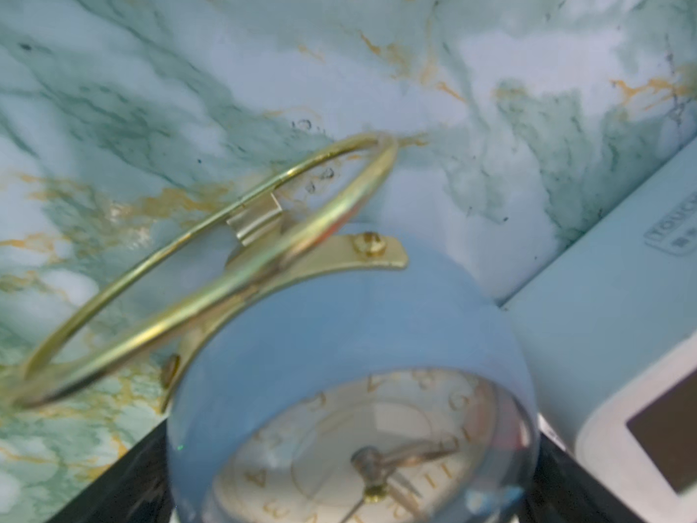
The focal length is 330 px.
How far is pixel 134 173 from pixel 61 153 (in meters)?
0.02

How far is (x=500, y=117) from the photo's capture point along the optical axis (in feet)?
0.32

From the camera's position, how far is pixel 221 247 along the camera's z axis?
0.10m

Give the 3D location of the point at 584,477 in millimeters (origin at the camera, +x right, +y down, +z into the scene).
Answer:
(50, 43, 74)

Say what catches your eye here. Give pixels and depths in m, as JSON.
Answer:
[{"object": "tabletop", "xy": [55, 74], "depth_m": 0.072}]

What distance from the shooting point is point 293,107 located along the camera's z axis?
3.35 inches

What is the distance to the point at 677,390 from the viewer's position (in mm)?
90

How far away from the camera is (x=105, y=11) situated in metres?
0.07

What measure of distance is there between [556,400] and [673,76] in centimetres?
9.9

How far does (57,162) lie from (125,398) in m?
0.07

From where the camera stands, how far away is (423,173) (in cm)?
9.9

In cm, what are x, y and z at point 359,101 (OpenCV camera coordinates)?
(0.3, -4.1, 8.8)

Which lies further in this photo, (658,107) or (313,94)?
(658,107)

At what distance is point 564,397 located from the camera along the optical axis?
0.09 m

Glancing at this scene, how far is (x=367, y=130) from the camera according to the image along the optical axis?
91 millimetres

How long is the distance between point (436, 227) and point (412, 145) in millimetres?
26
